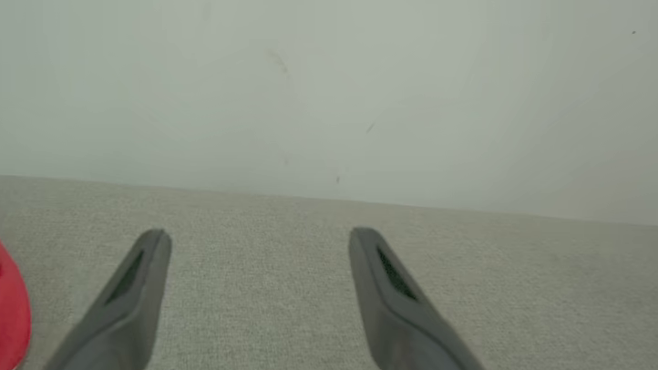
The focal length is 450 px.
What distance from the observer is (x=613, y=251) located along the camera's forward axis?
48.7 cm

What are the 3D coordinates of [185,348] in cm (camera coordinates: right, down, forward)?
(-7.7, 8.8, 23.5)

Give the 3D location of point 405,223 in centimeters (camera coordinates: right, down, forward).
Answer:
(6.7, 3.6, 43.3)

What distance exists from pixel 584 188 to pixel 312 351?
798mm

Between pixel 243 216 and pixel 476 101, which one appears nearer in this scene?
pixel 243 216

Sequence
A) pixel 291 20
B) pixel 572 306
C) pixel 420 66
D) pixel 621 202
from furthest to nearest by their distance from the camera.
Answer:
pixel 621 202, pixel 420 66, pixel 291 20, pixel 572 306

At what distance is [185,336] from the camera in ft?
0.79

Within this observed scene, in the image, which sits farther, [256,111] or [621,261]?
[256,111]

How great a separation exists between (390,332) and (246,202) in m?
0.34

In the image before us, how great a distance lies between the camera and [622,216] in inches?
37.82

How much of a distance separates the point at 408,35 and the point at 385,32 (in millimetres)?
36

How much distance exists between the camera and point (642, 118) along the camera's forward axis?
33.63 inches

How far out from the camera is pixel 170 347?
0.23 metres

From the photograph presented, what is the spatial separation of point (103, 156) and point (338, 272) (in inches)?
17.65

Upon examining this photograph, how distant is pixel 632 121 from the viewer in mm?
852

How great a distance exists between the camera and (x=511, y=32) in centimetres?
70.4

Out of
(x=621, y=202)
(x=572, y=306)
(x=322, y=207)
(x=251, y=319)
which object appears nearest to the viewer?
(x=251, y=319)

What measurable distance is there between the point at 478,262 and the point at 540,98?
0.48 m

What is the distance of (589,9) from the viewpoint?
28.48 inches

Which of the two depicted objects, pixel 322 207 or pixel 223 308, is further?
pixel 322 207

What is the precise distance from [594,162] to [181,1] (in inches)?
29.40

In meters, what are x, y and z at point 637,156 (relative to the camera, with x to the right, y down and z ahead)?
(0.539, -0.051, 0.895)

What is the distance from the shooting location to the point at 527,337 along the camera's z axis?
1.031 feet
